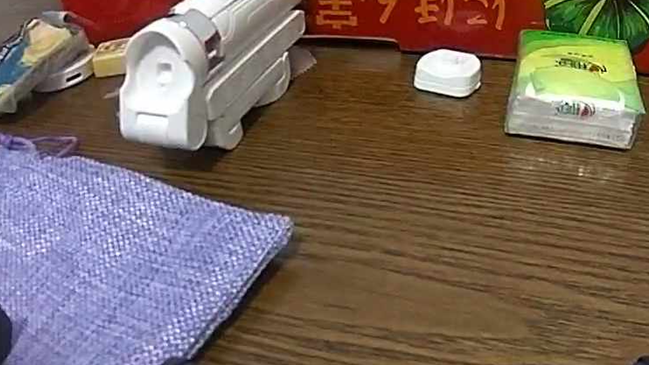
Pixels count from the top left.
[request] Which vertical rule-of-thirds line is the white puck nearer to: left or right?
[reply] right
[request] Suppose an object were set at the exact midpoint of the white puck and the green tissue pack. Would it show up right of the white puck in the image?
[reply] yes
[request] Would turning the camera left reduce the error in centring the green tissue pack?
[reply] no
